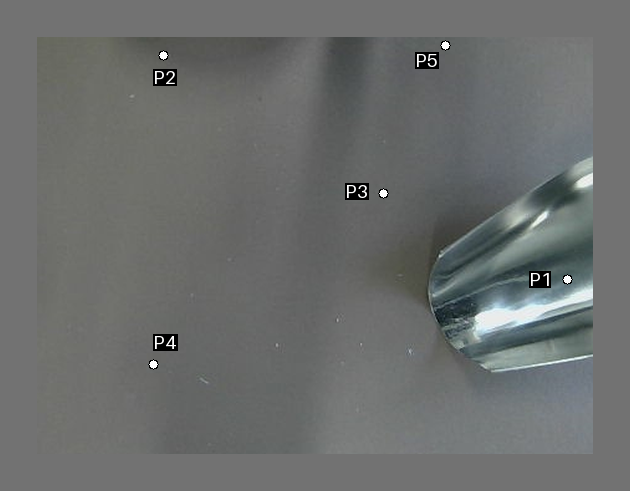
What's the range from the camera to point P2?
The depth is 34.5 centimetres.
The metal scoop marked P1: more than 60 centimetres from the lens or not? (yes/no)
no
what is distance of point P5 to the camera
I'd say 33.9 centimetres.
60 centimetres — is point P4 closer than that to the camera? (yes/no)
yes
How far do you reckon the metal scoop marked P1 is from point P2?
About 26.0 centimetres.
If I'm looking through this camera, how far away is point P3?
About 33.3 centimetres.
